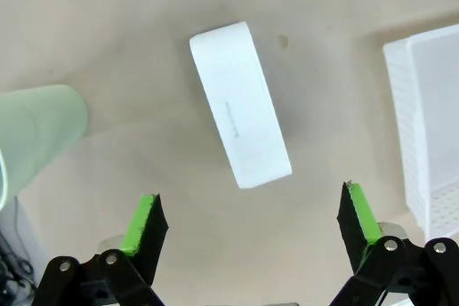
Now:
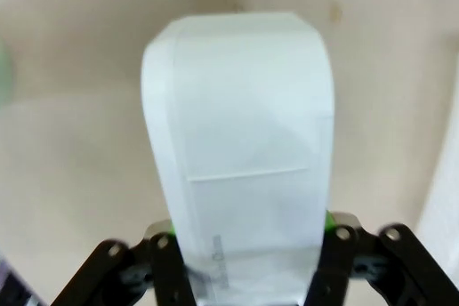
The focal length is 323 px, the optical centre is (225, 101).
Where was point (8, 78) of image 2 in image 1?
[84, 117]
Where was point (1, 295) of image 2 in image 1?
out of view
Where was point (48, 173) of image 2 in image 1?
[113, 186]
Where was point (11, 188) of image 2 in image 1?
[81, 207]
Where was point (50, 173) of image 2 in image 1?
[114, 186]
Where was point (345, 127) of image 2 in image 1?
[311, 114]
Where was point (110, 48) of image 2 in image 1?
[154, 87]
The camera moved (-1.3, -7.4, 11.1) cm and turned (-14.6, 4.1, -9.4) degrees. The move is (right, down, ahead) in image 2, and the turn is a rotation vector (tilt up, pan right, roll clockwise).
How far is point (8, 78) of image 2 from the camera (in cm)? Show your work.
Same point in image 1: (84, 117)
Lens distortion: too large to triangulate
Depth ≈ 19.4 cm
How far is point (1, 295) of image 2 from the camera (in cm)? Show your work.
Same point in image 1: out of view, so can't triangulate
Depth ≈ 122.7 cm
